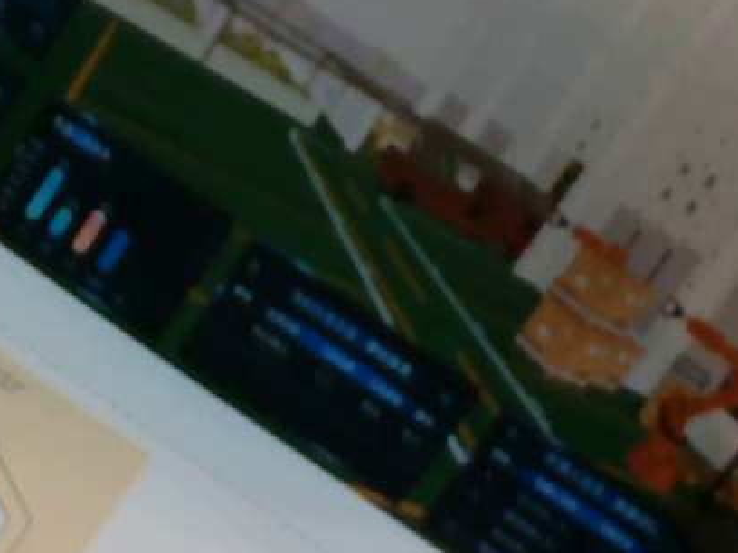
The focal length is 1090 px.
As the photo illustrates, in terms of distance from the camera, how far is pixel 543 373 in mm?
129

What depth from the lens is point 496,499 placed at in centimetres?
12.9

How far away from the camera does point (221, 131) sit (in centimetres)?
13.4

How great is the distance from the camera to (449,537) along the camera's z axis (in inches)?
5.10

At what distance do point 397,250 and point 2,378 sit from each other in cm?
5.2

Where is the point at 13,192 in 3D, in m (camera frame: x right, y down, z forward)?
(-0.045, -0.011, 0.137)

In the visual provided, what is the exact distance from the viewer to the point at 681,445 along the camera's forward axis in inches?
5.05

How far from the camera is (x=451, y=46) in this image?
13.2cm

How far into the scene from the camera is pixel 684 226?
129mm

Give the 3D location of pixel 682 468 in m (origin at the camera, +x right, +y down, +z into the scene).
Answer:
(0.036, 0.022, 0.128)

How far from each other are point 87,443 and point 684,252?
2.94 inches

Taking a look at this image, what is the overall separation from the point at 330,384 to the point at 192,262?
22 mm

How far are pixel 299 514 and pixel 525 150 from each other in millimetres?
51

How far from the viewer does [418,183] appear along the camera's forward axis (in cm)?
13.1

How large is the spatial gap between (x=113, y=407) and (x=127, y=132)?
0.034 metres

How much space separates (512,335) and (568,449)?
0.048ft

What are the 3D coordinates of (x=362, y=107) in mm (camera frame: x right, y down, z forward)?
(-1, -20, 132)

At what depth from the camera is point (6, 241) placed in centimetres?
13.6
